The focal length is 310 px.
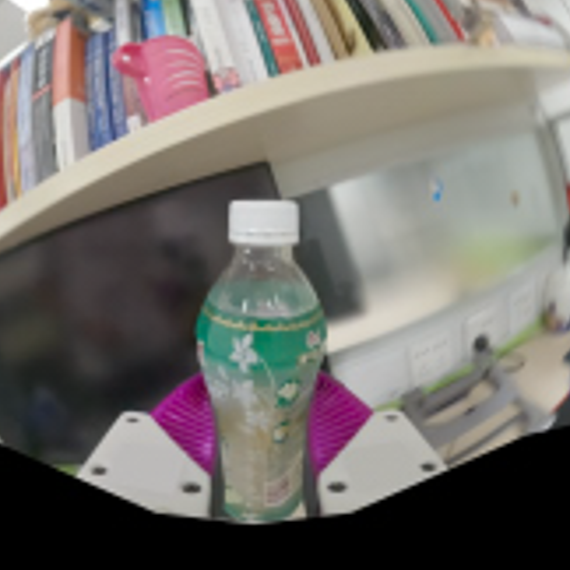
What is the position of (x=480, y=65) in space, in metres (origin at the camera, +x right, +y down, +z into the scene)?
(0.188, -0.187, 0.178)

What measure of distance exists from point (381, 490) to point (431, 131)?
507mm

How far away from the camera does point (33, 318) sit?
284 millimetres

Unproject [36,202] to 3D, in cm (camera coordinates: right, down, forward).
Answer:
(-22.0, -6.7, 20.1)

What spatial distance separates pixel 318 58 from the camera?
0.702 feet

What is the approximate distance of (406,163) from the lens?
17.15 inches

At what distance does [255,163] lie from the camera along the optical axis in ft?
1.170

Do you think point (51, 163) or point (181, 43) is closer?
point (181, 43)

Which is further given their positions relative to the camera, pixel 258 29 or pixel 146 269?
pixel 146 269

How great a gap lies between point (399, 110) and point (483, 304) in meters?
0.371

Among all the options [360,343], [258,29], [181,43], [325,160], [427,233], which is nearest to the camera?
[181,43]

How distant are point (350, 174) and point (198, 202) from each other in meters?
0.232

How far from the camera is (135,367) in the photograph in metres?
0.339

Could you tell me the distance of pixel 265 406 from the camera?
4.55 inches

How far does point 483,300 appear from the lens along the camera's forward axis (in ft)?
1.551

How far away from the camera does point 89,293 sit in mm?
309

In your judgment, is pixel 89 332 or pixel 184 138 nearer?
pixel 184 138

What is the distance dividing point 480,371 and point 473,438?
0.116m

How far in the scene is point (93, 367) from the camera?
320 millimetres

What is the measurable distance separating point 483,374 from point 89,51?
0.797 m

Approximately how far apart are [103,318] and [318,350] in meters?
0.302

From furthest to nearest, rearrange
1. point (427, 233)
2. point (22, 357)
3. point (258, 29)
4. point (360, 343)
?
point (360, 343) > point (427, 233) > point (22, 357) > point (258, 29)

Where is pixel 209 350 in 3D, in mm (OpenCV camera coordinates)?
(-28, 25, 113)
